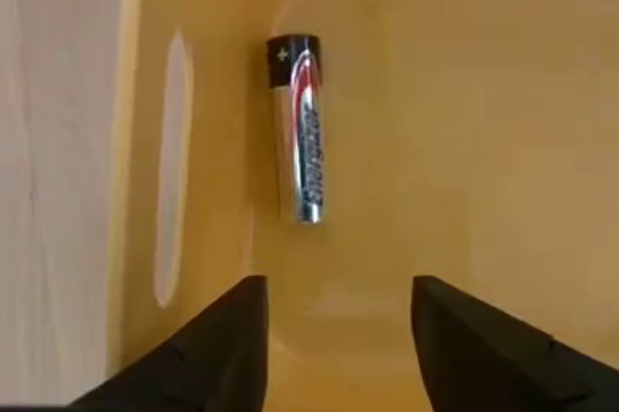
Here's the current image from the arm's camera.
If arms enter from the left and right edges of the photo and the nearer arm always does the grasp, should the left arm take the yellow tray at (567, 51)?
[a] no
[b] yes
[a] no
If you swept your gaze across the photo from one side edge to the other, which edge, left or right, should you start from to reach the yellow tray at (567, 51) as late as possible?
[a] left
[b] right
[a] left
